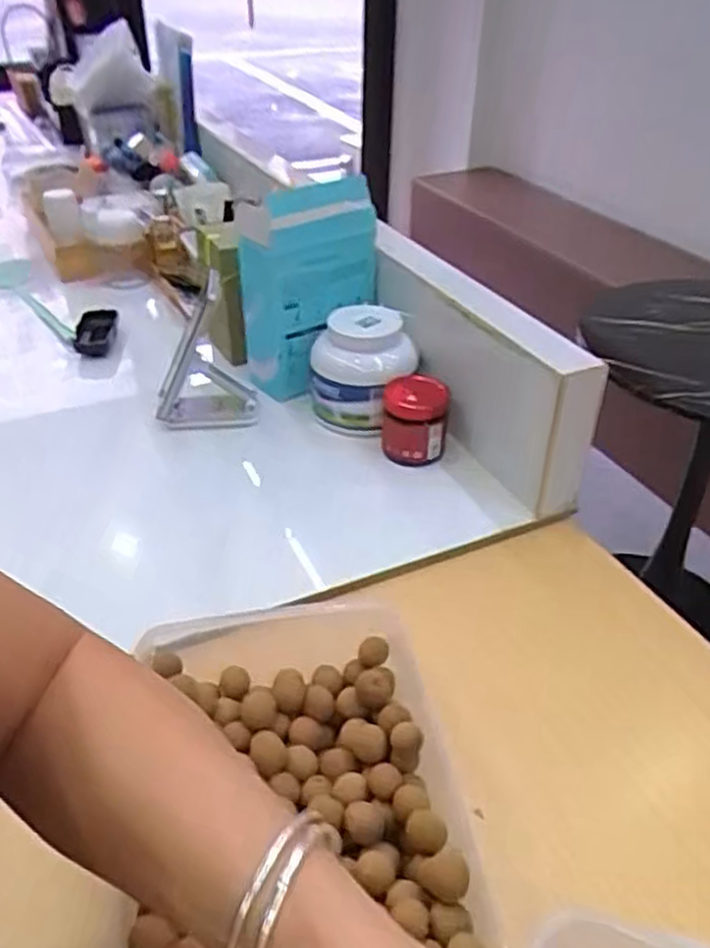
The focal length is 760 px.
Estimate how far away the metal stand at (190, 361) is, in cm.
84.3
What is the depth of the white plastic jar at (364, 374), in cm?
85.5
